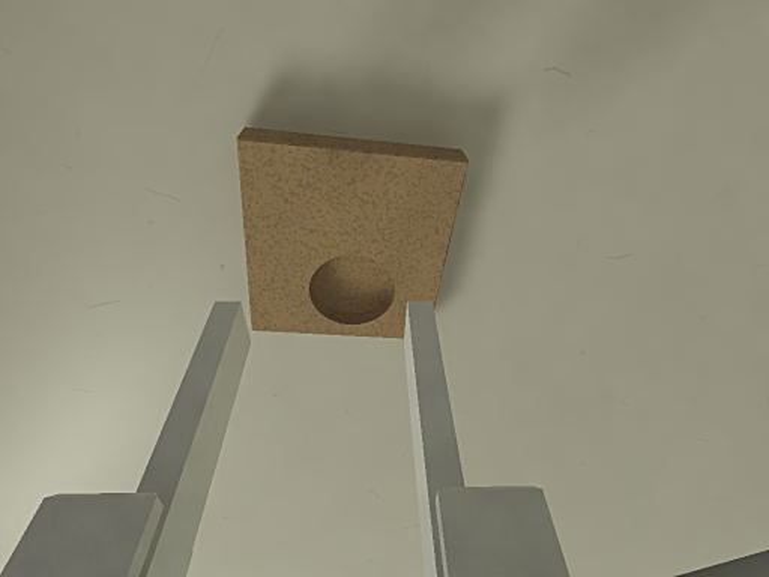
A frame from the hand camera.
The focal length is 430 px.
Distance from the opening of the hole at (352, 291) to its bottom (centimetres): 0.6
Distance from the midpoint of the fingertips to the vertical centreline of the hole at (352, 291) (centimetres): 1.2
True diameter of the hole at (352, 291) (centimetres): 2.7
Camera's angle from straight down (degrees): 35
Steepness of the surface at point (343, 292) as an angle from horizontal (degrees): 0
